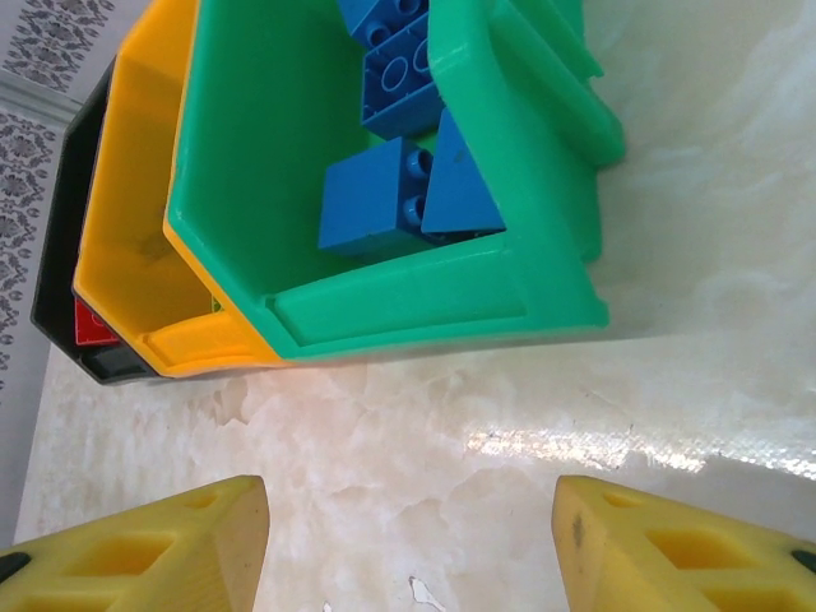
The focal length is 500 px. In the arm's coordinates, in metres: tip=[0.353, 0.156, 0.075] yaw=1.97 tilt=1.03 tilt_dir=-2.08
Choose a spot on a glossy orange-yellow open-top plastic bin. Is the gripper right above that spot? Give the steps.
Glossy orange-yellow open-top plastic bin: at (140, 286)
Going straight down, the gripper lands at: (576, 486)
Error right in the picture ≈ -0.201 m
Error up in the picture ≈ 0.095 m
Picture right, in the arm's axes = (cos(yaw), sin(yaw)) = (cos(1.97), sin(1.97)) = (-0.389, 0.921)
Picture up, in the arm's axes = (-sin(yaw), cos(yaw)) = (-0.921, -0.389)
Move = error right × picture right + error up × picture up = -0.201 × (-0.389, 0.921) + 0.095 × (-0.921, -0.389) = (-0.009, -0.222) m
New position = tip + move = (0.353, 0.156) + (-0.009, -0.222) = (0.344, -0.066) m
Length of the move = √((-0.009)² + (-0.222)²) = 0.222 m
Lined up (within 0.02 m)? 0.222 ≥ 0.02, so no
